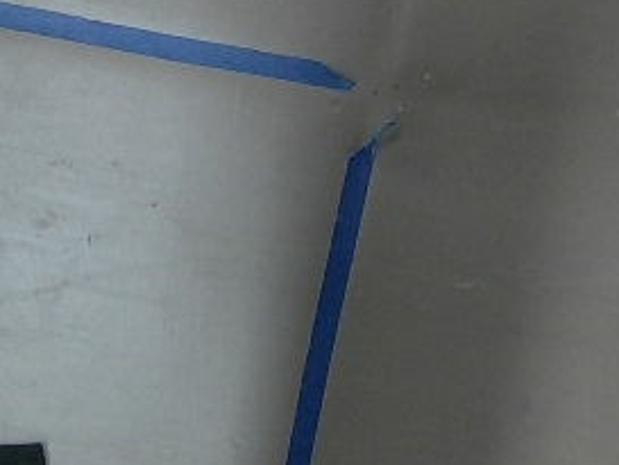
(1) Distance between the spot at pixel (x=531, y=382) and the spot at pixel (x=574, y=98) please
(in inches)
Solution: 4.6in.
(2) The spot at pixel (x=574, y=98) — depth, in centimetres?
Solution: 41.4cm.
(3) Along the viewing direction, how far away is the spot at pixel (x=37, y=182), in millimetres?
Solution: 418mm.
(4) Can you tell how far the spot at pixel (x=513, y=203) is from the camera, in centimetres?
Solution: 42.3cm.
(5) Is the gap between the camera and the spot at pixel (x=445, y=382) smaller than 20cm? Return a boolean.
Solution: False
